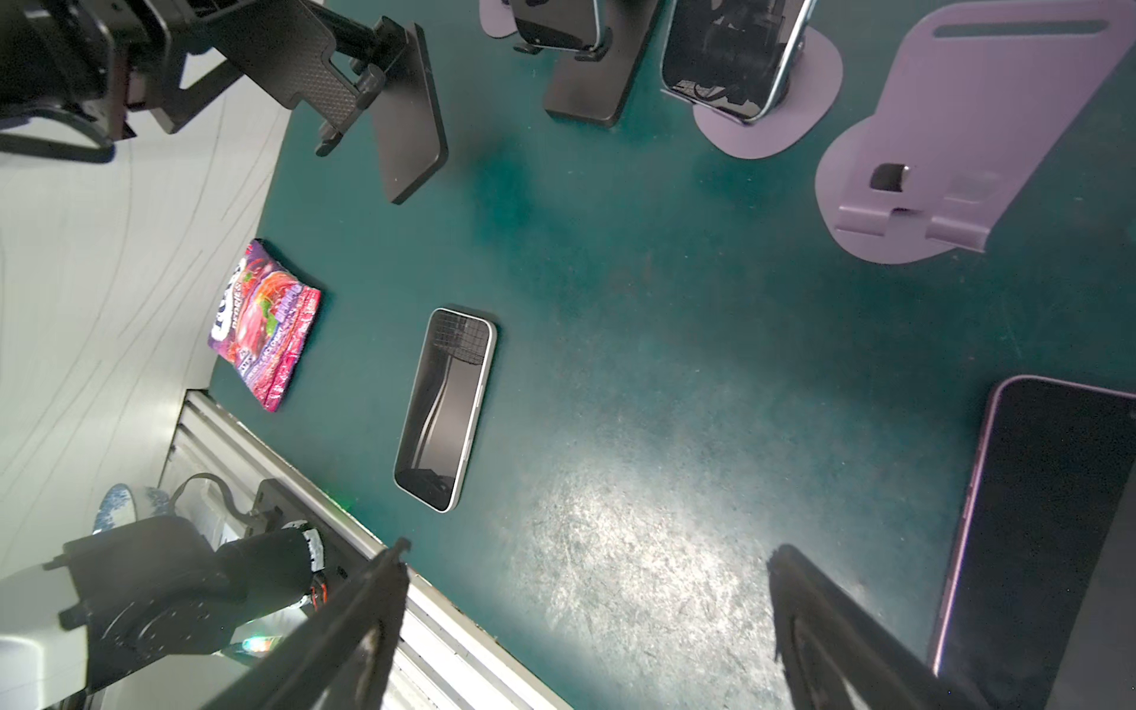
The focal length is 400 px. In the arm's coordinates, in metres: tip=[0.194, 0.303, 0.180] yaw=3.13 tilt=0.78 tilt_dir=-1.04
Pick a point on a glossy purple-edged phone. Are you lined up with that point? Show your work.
Glossy purple-edged phone: pixel (1045, 540)
Where the gripper would land if lowered vertically: (710, 480)
Gap right in the image ≈ 0.142 m
Gap up in the image ≈ -0.017 m
Image right, in the arm's axes = (cos(yaw), sin(yaw)) = (cos(3.13), sin(3.13)) = (-1.000, 0.012)
Image up, in the arm's axes = (-sin(yaw), cos(yaw)) = (-0.012, -1.000)
Move = gap right · image right + gap up · image up = 0.142 · (-1.000, 0.012) + (-0.017) · (-0.012, -1.000) = (-0.142, 0.019) m
New position = tip + move = (0.194, 0.303) + (-0.142, 0.019) = (0.052, 0.322) m
Distance to move = √((-0.142)² + 0.019²) = 0.143 m
Lined up (within 0.02 m)? 0.143 ≥ 0.02, so no
